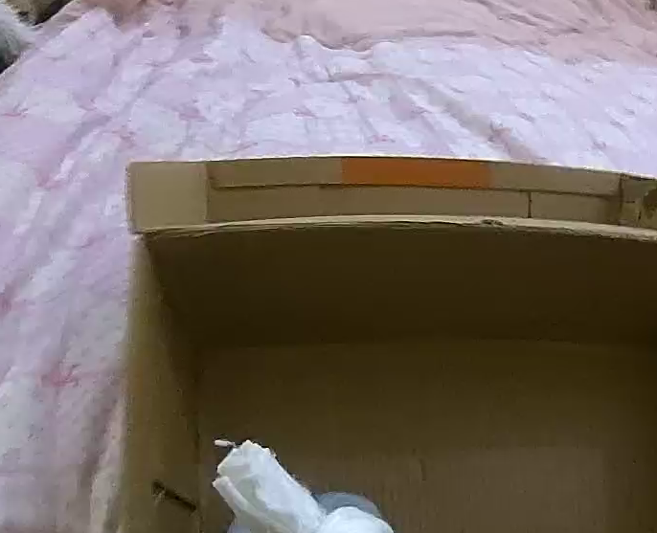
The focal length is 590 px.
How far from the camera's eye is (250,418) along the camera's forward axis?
0.891ft

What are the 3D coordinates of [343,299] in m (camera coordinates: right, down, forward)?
(0.006, 0.014, 0.249)

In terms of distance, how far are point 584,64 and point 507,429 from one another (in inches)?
32.18

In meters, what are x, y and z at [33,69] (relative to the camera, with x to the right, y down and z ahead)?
(-0.289, -0.215, 0.522)

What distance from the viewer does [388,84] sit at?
706 mm

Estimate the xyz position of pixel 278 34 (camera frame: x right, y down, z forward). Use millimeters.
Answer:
(-75, -357, 850)

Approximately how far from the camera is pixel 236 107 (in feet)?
1.99

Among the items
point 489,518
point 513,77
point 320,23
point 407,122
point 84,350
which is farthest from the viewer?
point 320,23

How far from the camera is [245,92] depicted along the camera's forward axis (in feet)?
2.12

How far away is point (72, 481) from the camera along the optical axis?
0.904ft

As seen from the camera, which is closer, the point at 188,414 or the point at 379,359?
the point at 188,414

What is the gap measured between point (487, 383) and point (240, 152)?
0.34 metres

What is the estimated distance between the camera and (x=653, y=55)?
98.3cm

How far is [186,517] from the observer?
0.22 metres

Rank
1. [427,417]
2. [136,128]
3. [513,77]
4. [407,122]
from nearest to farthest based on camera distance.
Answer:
[427,417] < [136,128] < [407,122] < [513,77]

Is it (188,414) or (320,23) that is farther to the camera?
(320,23)

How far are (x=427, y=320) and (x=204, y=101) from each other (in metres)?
0.42

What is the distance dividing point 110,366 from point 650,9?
1334mm

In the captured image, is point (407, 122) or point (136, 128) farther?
point (407, 122)

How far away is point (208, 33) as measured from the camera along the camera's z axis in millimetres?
768

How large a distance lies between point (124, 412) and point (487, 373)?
0.609 ft

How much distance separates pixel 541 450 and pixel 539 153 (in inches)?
14.76

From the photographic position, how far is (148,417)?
187 mm
